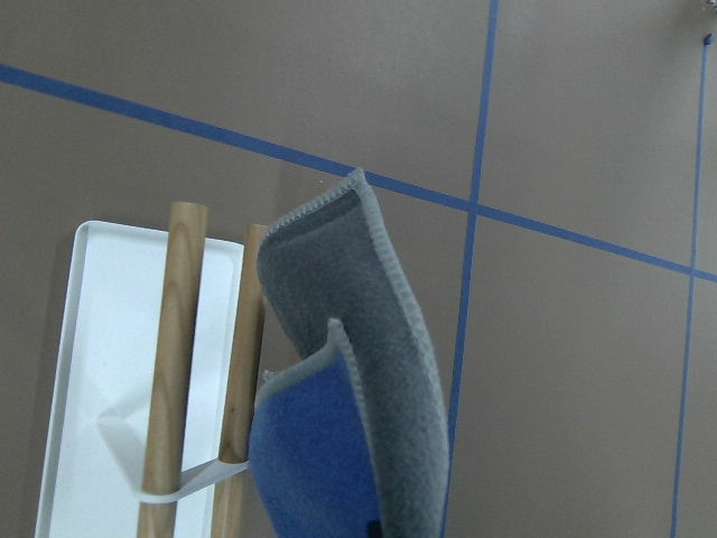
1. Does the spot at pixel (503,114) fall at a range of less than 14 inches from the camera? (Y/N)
N.
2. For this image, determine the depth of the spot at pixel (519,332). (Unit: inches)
20.4
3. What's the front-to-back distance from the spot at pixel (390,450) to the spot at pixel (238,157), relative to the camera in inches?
9.7
